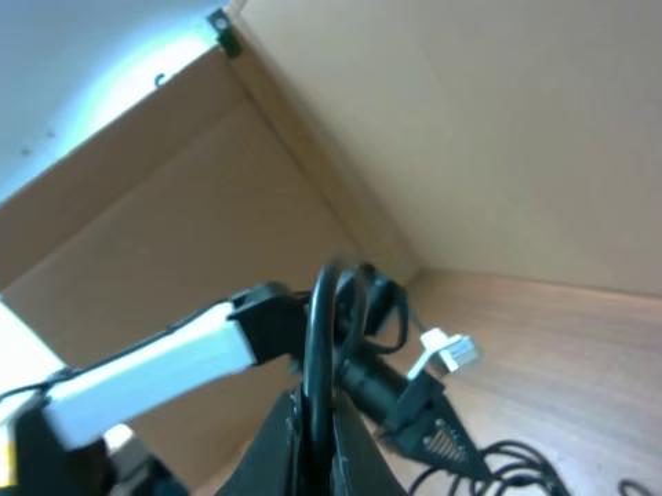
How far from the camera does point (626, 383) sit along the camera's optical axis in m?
0.578

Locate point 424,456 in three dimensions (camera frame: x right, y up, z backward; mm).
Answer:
(82, -185, -398)

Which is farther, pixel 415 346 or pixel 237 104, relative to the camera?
pixel 237 104

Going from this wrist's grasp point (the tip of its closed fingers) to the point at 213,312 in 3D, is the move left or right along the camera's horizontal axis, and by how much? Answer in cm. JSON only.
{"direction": "left", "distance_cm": 11.0}

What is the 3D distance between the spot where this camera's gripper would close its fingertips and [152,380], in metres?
0.347

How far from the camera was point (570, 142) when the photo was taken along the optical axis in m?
0.595

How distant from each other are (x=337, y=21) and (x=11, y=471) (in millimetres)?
751

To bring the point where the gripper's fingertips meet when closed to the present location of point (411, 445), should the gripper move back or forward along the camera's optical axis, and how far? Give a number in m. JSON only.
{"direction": "forward", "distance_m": 0.301}

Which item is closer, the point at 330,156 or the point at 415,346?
the point at 415,346

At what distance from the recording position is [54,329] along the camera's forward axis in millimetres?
887

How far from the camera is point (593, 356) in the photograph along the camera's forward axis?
25.27 inches

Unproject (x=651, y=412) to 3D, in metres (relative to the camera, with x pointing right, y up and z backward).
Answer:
(0.374, -0.192, -0.531)

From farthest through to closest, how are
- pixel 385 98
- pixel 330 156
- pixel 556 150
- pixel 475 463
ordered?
1. pixel 330 156
2. pixel 385 98
3. pixel 556 150
4. pixel 475 463

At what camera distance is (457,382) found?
0.770 m

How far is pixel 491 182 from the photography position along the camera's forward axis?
0.766 m

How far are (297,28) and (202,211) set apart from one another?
1.418ft

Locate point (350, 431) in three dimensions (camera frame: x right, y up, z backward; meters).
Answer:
(0.003, -0.030, -0.072)

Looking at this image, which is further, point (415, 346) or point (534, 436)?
point (415, 346)

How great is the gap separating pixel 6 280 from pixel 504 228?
37.98 inches

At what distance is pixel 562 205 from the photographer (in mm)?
684

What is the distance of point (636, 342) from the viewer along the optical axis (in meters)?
0.616

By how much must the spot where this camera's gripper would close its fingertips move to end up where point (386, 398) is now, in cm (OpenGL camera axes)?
(5.4, -10.3, -31.6)

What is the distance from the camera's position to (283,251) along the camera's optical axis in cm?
106.8

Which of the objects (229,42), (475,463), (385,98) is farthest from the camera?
(229,42)

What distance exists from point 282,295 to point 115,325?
67.5cm

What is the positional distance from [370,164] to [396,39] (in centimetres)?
37.0

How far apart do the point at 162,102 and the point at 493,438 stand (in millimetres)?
889
